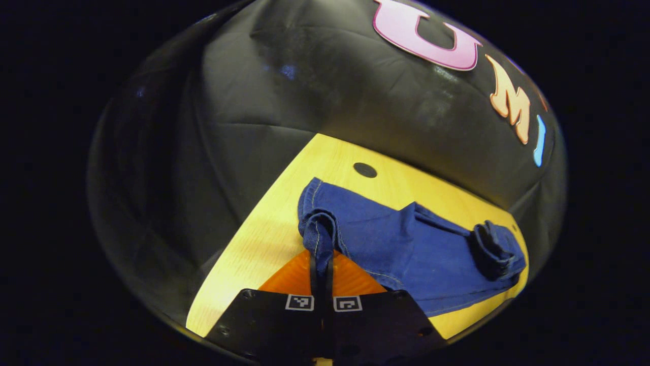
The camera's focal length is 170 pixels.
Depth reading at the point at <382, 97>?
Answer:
30.9 cm
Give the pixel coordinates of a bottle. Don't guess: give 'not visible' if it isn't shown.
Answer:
not visible
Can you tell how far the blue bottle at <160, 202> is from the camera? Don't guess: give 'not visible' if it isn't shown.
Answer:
not visible
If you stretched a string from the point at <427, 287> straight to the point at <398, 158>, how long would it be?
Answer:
38.0 cm
